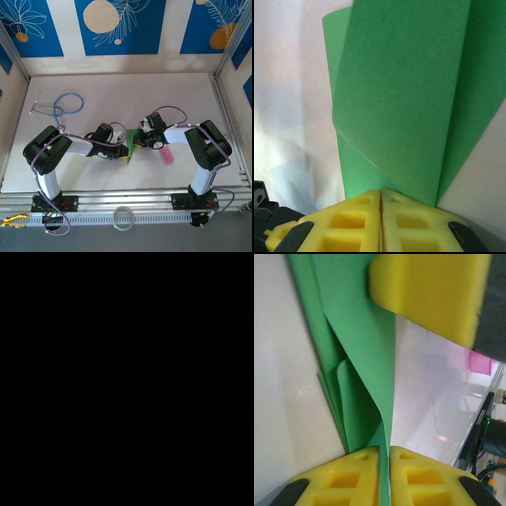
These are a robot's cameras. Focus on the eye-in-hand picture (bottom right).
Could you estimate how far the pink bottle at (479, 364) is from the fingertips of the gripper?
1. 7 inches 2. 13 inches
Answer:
1
